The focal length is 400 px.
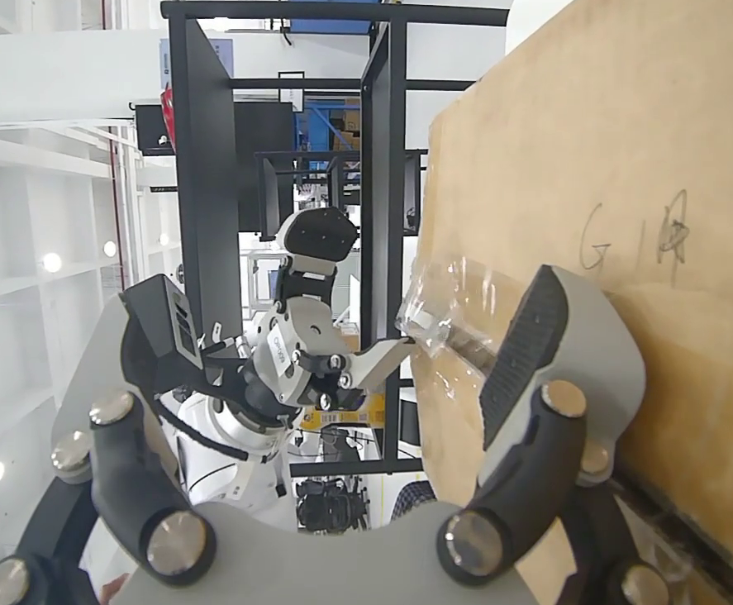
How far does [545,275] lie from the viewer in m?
0.095

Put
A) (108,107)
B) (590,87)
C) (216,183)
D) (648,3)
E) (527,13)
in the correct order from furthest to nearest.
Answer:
(108,107)
(216,183)
(527,13)
(590,87)
(648,3)

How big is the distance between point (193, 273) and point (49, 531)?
1.986 ft

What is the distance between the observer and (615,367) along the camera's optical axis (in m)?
0.080

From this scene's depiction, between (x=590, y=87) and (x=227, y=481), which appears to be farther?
(x=227, y=481)

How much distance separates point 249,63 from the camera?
3.388 m

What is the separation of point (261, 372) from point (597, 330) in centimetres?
24.2

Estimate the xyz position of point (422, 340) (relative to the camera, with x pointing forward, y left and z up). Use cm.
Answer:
(22.5, -3.0, -2.2)

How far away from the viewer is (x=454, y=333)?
0.188 meters

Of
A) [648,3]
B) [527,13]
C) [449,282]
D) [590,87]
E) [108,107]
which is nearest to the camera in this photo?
[648,3]

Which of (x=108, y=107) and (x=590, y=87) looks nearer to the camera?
(x=590, y=87)

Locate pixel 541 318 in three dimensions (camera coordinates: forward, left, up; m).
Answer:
(0.089, -0.037, -0.004)

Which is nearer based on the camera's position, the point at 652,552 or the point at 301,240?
the point at 652,552

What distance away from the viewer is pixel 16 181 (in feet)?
10.968

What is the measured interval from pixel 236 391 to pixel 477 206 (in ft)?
0.727

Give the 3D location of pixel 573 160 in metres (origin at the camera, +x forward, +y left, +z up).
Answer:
(0.108, -0.057, 0.038)

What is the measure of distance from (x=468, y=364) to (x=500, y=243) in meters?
0.055

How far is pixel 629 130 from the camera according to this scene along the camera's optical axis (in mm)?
89

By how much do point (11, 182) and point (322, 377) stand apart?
4574 millimetres

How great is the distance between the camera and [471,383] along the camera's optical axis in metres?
0.175

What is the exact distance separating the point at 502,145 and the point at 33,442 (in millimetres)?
4995

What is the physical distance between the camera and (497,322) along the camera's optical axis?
153 millimetres

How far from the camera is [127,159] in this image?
4.248 metres
